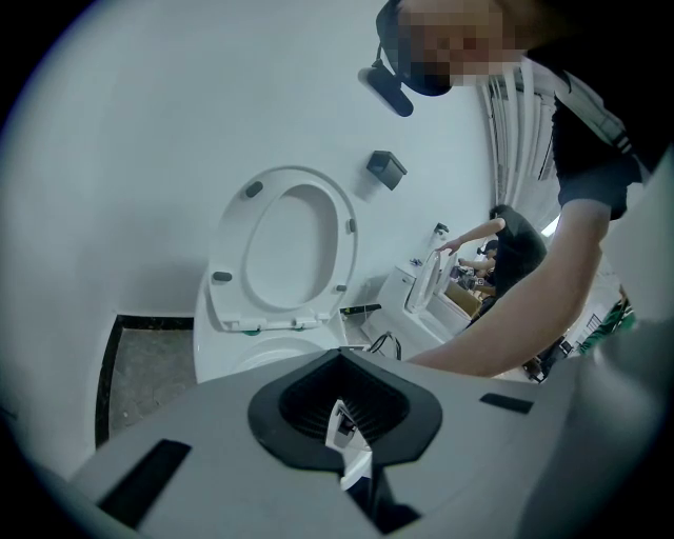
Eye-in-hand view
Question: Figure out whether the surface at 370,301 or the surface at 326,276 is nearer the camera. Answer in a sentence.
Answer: Between the surface at 326,276 and the surface at 370,301, the lens is nearest to the surface at 326,276.

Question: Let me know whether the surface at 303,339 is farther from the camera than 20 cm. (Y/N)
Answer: Y

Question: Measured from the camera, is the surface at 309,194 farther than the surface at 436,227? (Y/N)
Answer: N

